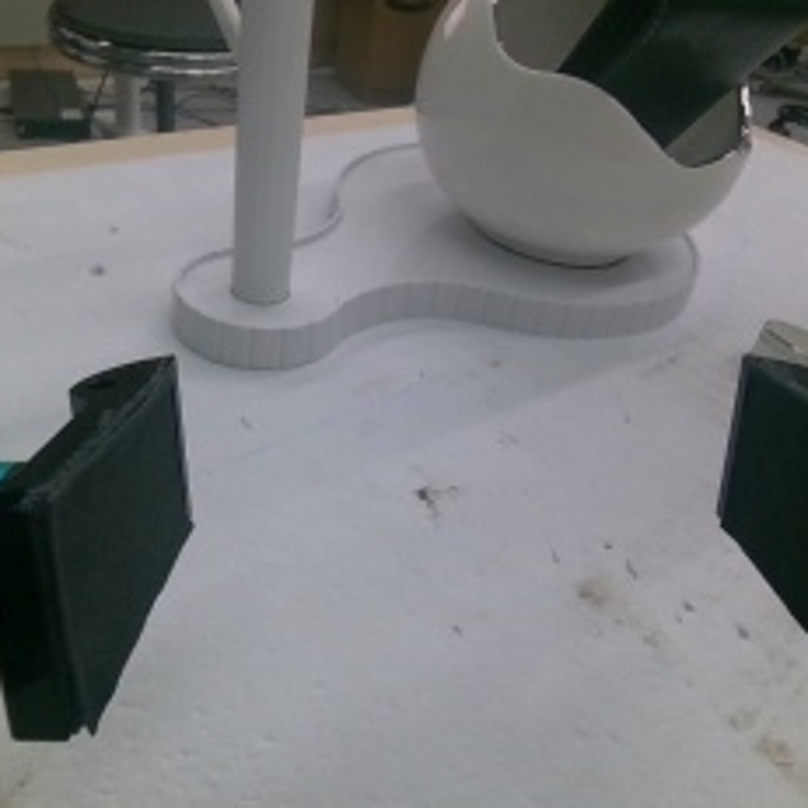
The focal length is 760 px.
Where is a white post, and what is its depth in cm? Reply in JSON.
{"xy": [271, 54], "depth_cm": 21.1}
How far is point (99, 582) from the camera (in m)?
0.079
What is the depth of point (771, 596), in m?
0.203
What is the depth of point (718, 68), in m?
0.275
